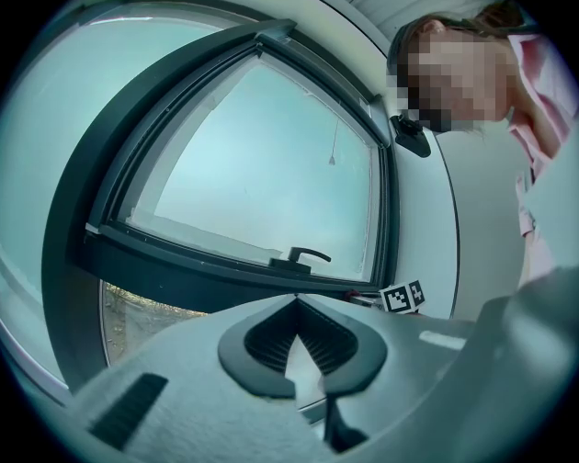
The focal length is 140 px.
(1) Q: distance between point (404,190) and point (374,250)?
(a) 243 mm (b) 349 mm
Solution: (b) 349 mm
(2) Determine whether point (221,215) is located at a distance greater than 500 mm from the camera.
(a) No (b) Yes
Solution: (a) No
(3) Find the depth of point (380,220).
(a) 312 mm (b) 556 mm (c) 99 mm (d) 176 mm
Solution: (b) 556 mm
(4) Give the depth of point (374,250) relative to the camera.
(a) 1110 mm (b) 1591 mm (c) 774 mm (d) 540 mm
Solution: (d) 540 mm
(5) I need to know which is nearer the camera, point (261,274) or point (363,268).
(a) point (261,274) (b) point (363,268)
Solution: (a) point (261,274)
